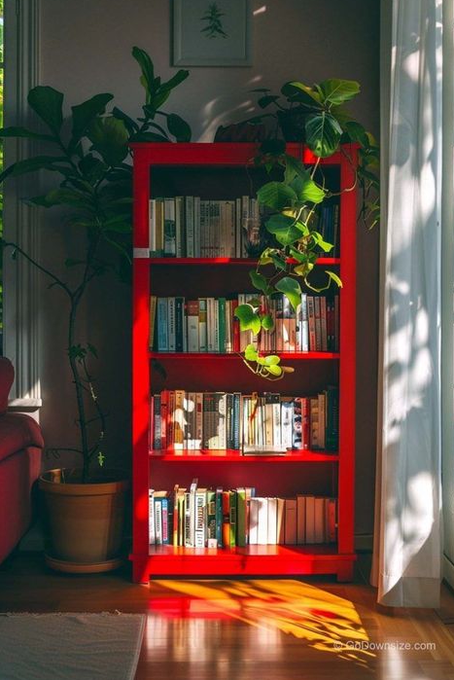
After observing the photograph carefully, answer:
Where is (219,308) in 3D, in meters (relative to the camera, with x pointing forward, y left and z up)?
(3.22, 0.03, 0.12)

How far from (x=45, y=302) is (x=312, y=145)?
140 cm

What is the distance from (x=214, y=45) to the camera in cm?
354

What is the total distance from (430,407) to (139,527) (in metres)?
1.21

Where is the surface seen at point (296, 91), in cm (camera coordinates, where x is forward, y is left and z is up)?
(320, -28, 98)

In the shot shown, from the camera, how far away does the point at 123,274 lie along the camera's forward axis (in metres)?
3.34

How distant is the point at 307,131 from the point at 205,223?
0.56m

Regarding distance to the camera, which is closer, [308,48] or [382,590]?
[382,590]

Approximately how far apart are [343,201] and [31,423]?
1.56 meters

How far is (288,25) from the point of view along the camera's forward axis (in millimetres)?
3540

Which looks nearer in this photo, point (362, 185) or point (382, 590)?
point (382, 590)

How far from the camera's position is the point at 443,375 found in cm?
312

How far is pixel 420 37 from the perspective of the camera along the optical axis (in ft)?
9.17

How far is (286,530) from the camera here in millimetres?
3308

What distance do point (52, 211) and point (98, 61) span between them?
0.68 m

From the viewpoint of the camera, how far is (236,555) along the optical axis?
316cm

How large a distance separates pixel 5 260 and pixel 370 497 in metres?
1.92

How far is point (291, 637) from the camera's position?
8.54 feet

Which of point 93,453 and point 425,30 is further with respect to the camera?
point 93,453

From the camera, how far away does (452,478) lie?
3.04 meters

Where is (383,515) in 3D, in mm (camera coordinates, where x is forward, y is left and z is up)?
(2850, -551, -616)
